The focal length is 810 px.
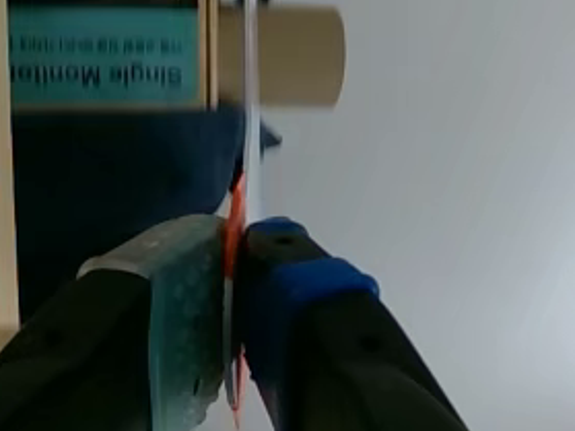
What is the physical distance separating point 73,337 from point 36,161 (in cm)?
47.8

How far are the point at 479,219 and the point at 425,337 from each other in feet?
1.511

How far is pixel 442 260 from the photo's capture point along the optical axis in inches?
63.89

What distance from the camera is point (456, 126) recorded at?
1.316 meters

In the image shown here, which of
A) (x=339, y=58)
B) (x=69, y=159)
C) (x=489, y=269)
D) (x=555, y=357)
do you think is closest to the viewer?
(x=69, y=159)

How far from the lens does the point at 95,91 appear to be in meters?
0.562

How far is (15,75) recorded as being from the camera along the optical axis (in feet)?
1.785

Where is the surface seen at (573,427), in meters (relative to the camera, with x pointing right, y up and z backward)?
(0.815, -0.604, -2.255)

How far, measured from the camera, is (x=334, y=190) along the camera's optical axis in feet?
4.802

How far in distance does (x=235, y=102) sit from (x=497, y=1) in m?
0.642

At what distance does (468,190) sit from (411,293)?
0.359 m

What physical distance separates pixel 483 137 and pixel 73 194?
0.915 metres

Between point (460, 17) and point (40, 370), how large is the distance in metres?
1.136

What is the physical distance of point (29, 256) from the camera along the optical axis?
0.569 meters

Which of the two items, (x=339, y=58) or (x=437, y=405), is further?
(x=339, y=58)

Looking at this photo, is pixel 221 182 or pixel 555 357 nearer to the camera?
pixel 221 182

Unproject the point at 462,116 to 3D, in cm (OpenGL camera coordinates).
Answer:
(28.2, 15.9, -129.3)

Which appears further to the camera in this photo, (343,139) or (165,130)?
(343,139)

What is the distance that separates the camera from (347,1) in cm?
113.3

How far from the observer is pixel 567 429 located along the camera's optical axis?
2258mm

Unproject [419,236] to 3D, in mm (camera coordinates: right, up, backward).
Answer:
(255, -40, -1555)

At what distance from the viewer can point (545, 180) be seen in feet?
4.617

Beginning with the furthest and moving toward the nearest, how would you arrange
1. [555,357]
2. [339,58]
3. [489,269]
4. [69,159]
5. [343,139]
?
1. [555,357]
2. [489,269]
3. [343,139]
4. [339,58]
5. [69,159]
